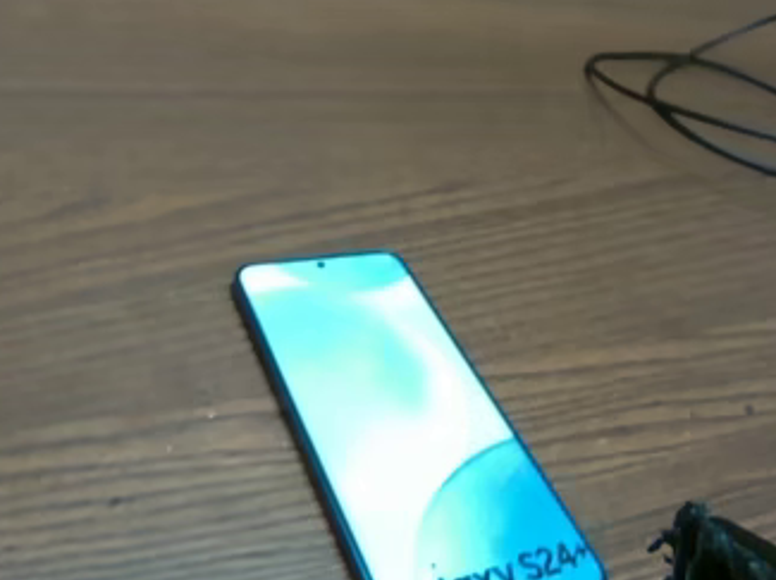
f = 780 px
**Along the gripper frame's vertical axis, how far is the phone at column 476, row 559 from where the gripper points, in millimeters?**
Looks like 103 millimeters down.

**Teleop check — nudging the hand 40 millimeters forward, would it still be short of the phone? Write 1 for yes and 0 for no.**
1

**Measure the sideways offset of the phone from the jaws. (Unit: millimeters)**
Looks like 50 millimeters right.

